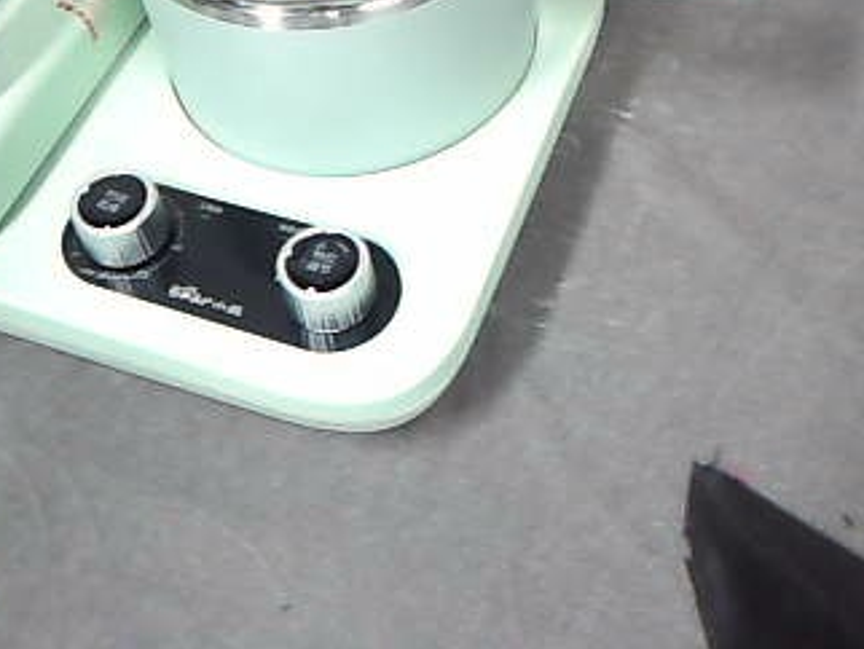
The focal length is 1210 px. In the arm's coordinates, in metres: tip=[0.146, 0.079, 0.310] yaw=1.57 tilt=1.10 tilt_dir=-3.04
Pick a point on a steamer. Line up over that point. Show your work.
Steamer: pixel (336, 36)
Going straight down, the gripper lands: below the image
Gap right in the image ≈ -0.027 m
Gap up in the image ≈ 0.253 m
Image right, in the arm's axes = (cos(yaw), sin(yaw)) = (cos(1.57), sin(1.57)) = (0.001, 1.000)
Image up, in the arm's axes = (-sin(yaw), cos(yaw)) = (-1.000, 0.001)
Move = gap right × image right + gap up × image up = -0.027 × (0.001, 1.000) + 0.253 × (-1.000, 0.001) = (-0.253, -0.027) m
Goal = tip + move = (0.146, 0.079) + (-0.253, -0.027) = (-0.107, 0.052) m
Distance to move = √((-0.253)² + (-0.027)²) = 0.254 m
Lined up already (within 0.02 m)? 0.254 ≥ 0.02, so no
